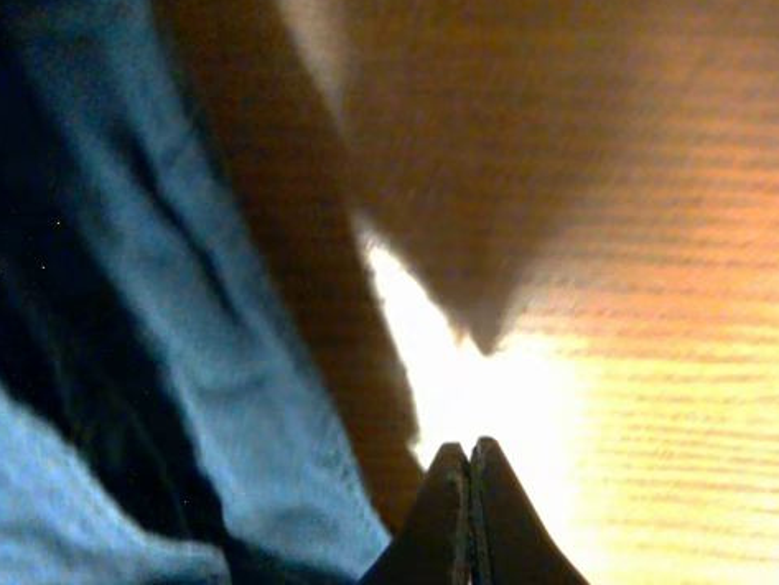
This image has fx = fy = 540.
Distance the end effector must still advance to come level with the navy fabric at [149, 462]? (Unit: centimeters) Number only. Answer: 1.9
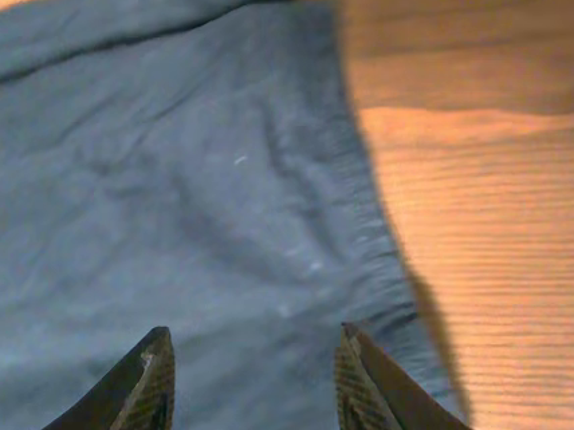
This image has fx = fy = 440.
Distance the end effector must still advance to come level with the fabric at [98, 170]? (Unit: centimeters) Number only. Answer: 15.4
